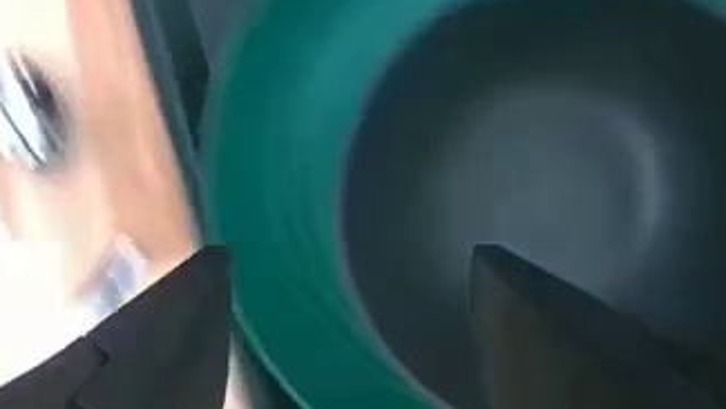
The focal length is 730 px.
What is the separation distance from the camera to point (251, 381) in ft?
0.977

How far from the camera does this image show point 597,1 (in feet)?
0.803

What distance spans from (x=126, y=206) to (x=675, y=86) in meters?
0.225

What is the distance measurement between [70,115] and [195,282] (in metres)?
0.256

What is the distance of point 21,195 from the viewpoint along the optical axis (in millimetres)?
314

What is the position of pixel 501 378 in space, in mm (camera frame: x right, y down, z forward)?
(17, 22, 98)

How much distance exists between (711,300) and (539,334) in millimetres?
211

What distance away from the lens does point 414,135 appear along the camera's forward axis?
0.882 feet

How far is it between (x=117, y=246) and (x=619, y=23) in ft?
0.725

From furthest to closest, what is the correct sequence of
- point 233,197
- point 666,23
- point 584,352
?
point 233,197 > point 666,23 > point 584,352

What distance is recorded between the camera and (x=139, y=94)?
12.35 inches

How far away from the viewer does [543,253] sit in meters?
0.300

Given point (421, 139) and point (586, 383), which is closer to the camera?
point (586, 383)

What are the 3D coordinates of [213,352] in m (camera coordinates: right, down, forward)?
(-0.019, 0.018, 0.089)

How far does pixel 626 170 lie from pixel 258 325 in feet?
0.508

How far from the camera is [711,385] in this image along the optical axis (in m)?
0.069

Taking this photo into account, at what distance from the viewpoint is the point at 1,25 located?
313 mm

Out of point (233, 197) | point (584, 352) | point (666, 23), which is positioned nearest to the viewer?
point (584, 352)

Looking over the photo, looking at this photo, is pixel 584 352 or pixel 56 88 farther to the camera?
pixel 56 88

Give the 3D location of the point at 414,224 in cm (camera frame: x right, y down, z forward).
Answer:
(1.9, 0.7, 28.9)

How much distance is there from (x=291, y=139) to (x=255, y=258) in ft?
0.168

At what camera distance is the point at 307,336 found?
0.955 ft

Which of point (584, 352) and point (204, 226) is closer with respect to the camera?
point (584, 352)
